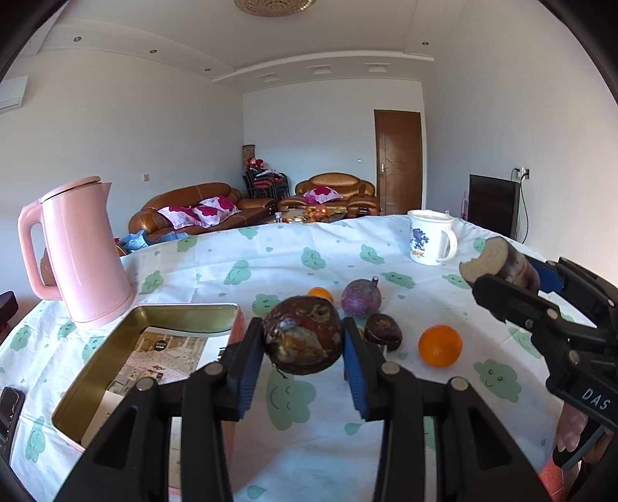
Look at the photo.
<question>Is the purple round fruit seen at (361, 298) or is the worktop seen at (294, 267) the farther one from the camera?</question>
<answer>the worktop</answer>
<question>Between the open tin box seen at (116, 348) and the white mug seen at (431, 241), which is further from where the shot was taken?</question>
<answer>the white mug</answer>
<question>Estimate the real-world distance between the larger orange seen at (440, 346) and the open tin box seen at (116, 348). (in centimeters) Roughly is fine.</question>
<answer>34 cm</answer>
